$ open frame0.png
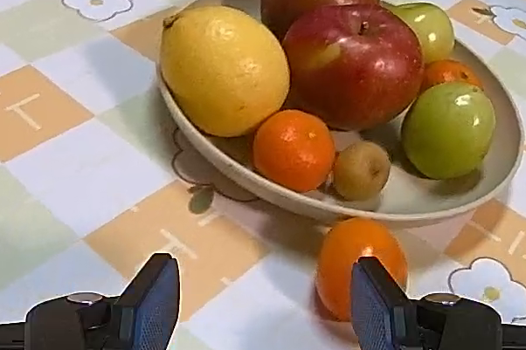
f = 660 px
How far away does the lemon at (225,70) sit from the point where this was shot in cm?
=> 28.0
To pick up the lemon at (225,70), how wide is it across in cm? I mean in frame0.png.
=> 5.2
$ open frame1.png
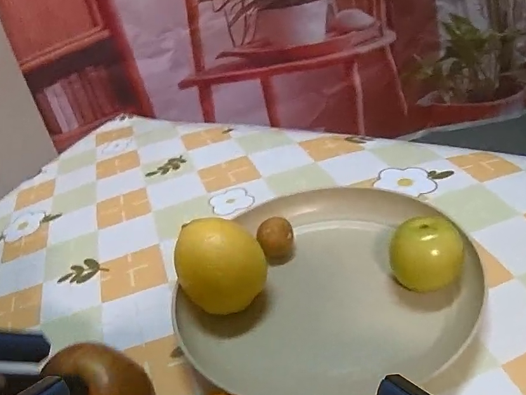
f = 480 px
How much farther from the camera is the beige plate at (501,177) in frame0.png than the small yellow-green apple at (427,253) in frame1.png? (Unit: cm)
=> 4.4
